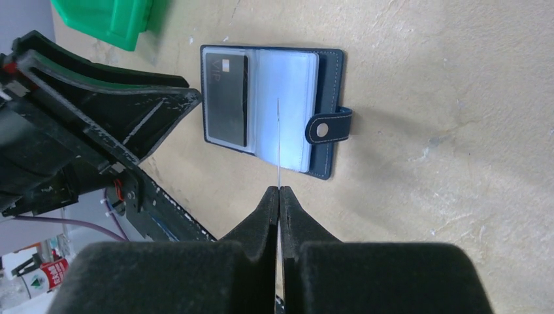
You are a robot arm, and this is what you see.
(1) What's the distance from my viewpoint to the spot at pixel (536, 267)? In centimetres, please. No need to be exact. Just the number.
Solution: 17
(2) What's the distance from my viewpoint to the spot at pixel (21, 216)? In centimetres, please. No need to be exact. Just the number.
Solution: 42
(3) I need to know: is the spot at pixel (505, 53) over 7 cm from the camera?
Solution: yes
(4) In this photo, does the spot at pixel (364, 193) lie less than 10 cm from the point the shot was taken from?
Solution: no
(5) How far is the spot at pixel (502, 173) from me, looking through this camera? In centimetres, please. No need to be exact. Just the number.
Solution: 17
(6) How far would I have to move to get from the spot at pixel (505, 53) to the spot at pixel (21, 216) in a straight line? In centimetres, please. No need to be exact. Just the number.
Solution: 59
